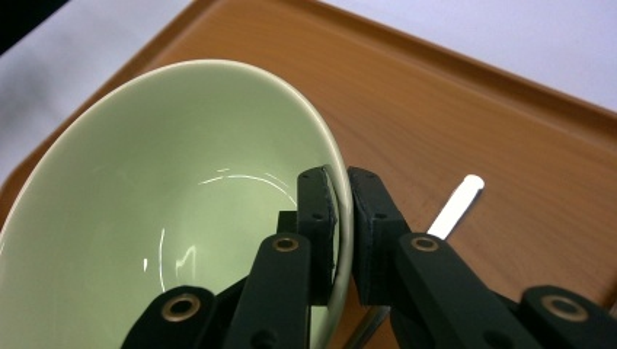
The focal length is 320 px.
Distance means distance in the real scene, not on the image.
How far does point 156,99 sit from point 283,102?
68 millimetres

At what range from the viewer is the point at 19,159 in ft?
0.862

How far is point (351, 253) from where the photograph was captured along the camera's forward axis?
82 millimetres

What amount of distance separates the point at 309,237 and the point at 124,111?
12.0 cm

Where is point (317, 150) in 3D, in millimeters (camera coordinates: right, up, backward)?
(4, 9, -111)

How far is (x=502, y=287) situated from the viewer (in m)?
0.131

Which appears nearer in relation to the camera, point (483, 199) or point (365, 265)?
point (365, 265)

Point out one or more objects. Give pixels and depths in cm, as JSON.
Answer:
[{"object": "bowl", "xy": [166, 218], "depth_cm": 17.6}]

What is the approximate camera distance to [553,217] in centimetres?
13.6

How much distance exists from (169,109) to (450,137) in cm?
14.4

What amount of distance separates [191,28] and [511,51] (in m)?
0.240

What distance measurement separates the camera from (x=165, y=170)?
0.568ft

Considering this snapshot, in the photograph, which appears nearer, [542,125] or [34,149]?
[542,125]

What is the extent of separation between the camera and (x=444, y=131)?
0.547ft

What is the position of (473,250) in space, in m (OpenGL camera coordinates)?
(0.074, -0.034, -0.139)

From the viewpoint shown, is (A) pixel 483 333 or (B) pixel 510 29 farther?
(B) pixel 510 29

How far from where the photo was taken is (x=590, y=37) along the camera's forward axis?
0.555ft

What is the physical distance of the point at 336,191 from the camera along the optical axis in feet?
0.303
